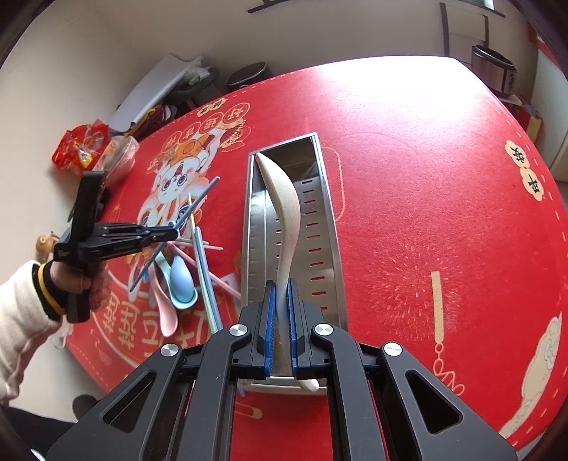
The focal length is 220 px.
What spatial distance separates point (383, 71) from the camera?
336 mm

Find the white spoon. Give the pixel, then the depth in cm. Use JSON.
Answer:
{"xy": [284, 212], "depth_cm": 10.7}

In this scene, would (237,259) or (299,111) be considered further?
(299,111)

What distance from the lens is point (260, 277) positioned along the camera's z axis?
0.747ft

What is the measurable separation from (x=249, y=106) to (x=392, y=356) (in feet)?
1.693

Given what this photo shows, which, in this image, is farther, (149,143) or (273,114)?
(149,143)

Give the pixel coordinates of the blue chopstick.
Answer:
[204,193]

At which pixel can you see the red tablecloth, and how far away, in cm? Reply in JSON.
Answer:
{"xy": [426, 177], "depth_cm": 21.9}

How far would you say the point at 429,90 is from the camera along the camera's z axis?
0.272 meters

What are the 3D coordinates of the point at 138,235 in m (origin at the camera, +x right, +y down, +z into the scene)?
(-0.174, 0.000, 0.230)

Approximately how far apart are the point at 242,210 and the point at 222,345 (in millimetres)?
248

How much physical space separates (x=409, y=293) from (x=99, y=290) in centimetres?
37.7

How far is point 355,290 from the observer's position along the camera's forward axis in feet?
0.669

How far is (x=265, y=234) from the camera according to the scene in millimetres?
260

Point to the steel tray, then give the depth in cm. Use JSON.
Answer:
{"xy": [321, 170], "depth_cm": 23.0}

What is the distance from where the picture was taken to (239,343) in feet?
0.238

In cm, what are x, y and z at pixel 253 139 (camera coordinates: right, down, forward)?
(-4.8, -17.3, 36.8)

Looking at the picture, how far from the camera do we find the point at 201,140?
1.468 feet

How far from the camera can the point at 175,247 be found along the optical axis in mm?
305

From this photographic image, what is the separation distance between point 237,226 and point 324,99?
11.30 inches

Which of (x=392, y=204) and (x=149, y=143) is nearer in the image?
(x=392, y=204)
